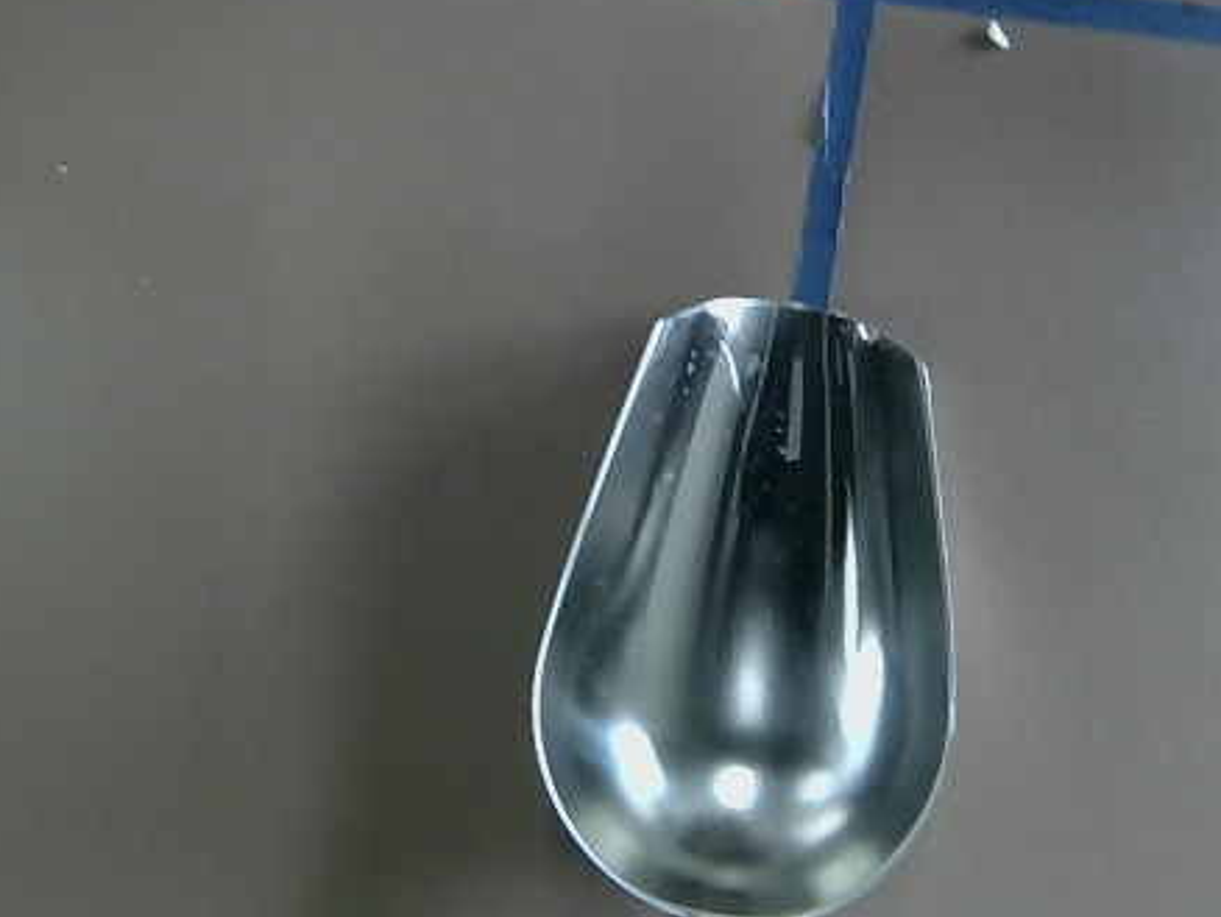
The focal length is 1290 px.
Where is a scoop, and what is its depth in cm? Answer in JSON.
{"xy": [745, 617], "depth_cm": 31.4}
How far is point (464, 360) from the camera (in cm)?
35.0
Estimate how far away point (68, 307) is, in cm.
36.2
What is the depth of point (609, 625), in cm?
31.2
